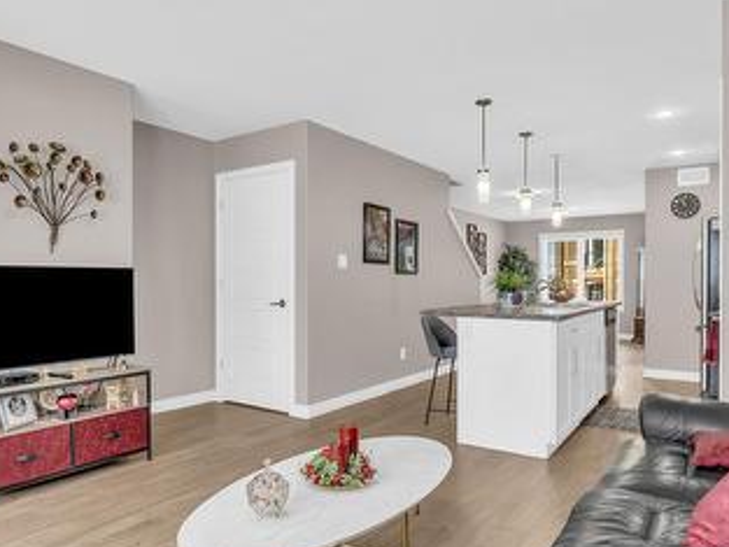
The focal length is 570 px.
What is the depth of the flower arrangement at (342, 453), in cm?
201.4
